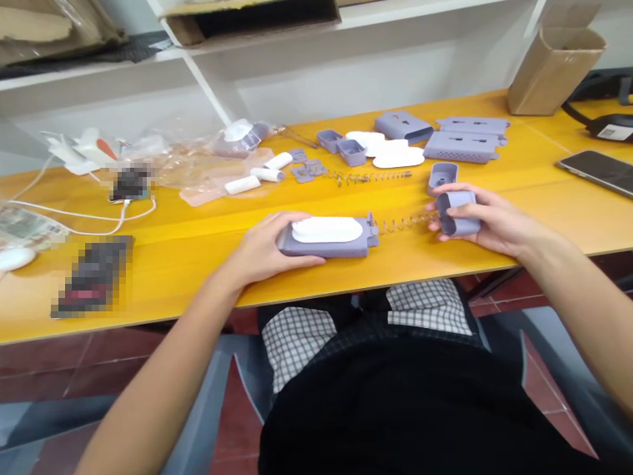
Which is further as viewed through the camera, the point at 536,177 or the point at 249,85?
the point at 249,85

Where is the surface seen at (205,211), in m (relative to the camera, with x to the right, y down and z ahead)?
(-0.202, -0.065, 0.503)

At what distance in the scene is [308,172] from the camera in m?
0.52

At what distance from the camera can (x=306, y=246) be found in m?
0.36

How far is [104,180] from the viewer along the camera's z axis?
62.9cm

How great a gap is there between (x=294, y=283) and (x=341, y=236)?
0.350ft

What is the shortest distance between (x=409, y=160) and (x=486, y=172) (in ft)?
0.45

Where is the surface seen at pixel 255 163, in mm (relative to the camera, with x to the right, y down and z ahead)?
(-121, -197, 542)

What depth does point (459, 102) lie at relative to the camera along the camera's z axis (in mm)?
590

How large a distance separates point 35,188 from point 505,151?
1.05m

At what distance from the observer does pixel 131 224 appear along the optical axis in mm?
518

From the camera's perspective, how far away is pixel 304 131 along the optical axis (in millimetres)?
633

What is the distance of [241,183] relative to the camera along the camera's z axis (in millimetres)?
511

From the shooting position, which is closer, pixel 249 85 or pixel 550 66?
pixel 550 66

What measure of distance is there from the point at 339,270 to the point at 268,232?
0.393ft

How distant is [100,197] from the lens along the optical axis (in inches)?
23.62

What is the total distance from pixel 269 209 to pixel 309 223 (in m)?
0.15

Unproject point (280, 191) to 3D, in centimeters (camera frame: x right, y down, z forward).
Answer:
(-6.5, -11.6, 50.0)

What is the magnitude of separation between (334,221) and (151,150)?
0.57 m

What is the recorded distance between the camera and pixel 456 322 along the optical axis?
44.3cm
